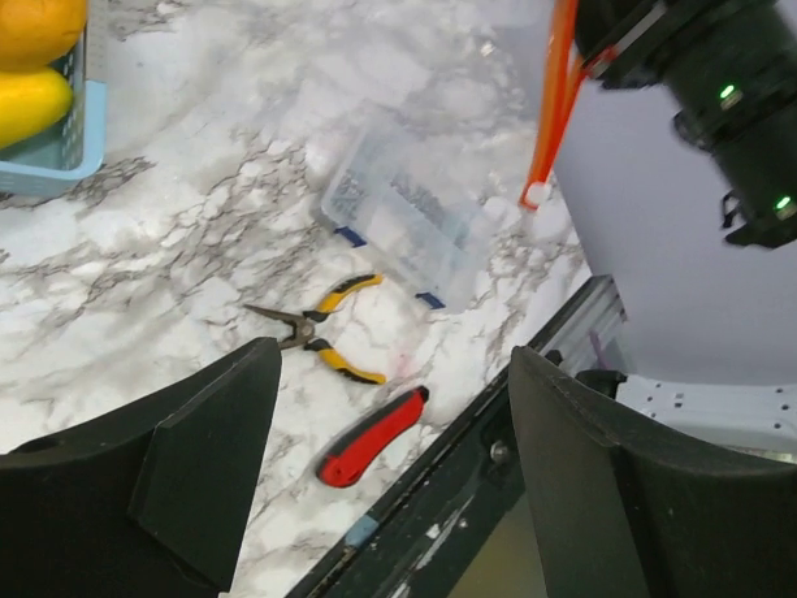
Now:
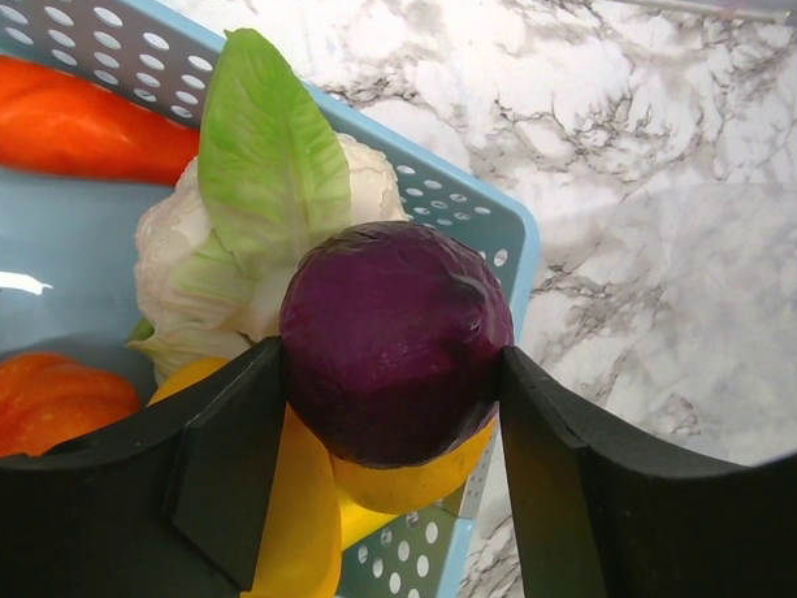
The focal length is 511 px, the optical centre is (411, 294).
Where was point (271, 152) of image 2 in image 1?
out of view
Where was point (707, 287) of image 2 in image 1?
[379, 17]
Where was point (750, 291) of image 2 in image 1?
[426, 25]
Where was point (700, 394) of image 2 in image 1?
[394, 101]
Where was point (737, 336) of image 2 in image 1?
[421, 59]
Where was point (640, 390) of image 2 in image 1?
[329, 93]
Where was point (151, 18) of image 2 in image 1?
out of view
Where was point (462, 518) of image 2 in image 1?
[92, 80]
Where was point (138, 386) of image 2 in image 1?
out of view
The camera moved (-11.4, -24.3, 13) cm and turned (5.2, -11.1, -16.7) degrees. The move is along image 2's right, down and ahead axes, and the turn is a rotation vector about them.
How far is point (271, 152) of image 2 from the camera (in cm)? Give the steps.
In image 1: out of view, so can't triangulate
Depth ~ 16.5 cm
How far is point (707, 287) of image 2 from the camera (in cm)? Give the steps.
In image 1: (379, 17)
Lens distortion: small
Corrected for the turn = (379, 17) rotated by (-5.2, 11.1, 16.7) degrees = (549, 85)
Parallax in y = 85 - 287 = -202 px
Pixels from centre = 85 - 294 = -209 px
Depth = (focal length * move down - pixels from centre * move ahead) / parallax = (511 * (-24.3) - (-209) * 13) / (-202) = (-12417.3 - (-2717)) / (-202) = -9700.3 / (-202) = 48.0 cm
